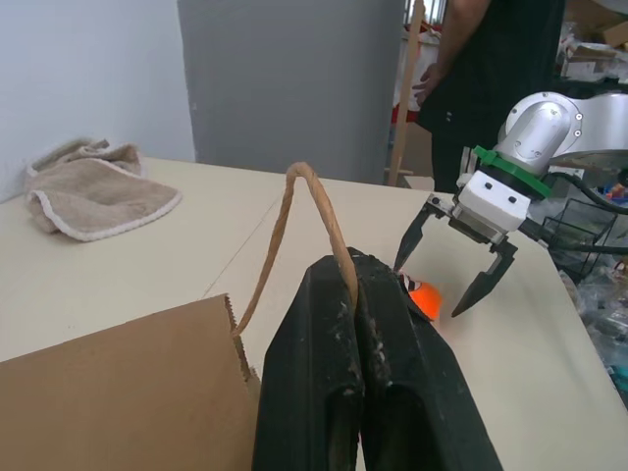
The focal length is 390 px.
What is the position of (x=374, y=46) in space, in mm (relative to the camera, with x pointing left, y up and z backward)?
(-136, 434, -869)

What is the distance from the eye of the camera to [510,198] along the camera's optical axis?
28.0 centimetres

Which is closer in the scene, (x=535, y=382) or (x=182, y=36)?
(x=535, y=382)

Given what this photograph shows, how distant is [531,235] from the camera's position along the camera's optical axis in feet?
1.100

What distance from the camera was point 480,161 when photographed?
0.334 meters

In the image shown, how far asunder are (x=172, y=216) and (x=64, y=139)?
0.269 meters

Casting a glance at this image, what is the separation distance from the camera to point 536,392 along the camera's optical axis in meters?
0.313

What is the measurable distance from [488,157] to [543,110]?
56 mm

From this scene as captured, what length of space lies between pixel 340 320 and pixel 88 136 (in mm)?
757

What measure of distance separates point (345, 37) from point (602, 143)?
68.6cm

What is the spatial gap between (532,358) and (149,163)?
0.661 meters

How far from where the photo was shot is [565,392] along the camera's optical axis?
1.030ft

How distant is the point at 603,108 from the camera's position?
0.301 metres

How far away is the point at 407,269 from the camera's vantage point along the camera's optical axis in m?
0.432

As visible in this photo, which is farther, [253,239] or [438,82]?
[438,82]

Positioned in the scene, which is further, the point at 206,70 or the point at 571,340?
the point at 206,70

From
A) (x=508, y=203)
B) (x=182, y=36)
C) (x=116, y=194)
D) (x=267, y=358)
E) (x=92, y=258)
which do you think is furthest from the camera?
(x=182, y=36)

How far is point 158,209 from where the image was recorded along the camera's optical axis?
544mm

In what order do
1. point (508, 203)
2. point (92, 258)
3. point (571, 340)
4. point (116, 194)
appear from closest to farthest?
point (508, 203) < point (571, 340) < point (92, 258) < point (116, 194)

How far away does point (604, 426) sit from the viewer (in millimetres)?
289

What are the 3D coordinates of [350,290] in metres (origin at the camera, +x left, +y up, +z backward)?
(-0.007, -0.009, -0.069)

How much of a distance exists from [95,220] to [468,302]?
46.1 cm

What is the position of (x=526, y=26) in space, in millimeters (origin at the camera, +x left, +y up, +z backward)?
(-491, 490, -884)
